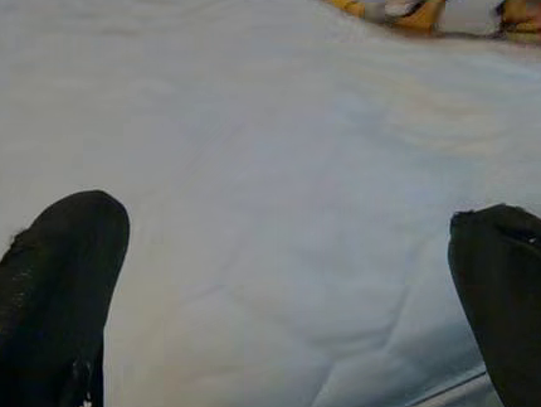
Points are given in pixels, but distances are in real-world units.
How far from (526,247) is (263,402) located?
11.78 inches

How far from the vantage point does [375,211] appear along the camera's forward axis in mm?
422

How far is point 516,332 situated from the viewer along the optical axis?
0.08 meters

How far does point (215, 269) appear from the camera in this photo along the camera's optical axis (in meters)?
0.39

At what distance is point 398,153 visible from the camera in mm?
472

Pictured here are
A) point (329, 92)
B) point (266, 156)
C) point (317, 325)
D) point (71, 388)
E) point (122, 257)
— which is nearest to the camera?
point (71, 388)

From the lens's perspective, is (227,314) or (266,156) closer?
(227,314)

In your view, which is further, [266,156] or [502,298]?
[266,156]

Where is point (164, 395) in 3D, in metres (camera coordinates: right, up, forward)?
(-0.069, -0.125, 0.337)

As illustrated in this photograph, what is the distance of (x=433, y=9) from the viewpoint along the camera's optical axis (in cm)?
60.1

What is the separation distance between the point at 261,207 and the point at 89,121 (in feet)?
0.81

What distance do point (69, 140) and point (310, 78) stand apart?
27.1 centimetres

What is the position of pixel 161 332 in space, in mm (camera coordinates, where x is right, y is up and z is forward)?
(-75, -89, 357)

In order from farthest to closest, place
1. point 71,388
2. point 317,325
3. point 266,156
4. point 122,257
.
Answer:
1. point 266,156
2. point 317,325
3. point 122,257
4. point 71,388

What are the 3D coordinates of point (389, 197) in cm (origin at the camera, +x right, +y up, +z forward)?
(9.8, 0.5, 43.2)

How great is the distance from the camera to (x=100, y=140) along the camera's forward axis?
1.740ft

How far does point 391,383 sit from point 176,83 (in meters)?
0.41

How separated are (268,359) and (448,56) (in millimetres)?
410

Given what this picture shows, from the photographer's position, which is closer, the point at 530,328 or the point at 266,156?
the point at 530,328

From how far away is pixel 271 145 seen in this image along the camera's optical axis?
498 millimetres

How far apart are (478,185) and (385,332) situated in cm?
15.3

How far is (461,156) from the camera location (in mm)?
460

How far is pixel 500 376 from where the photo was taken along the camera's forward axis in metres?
0.09
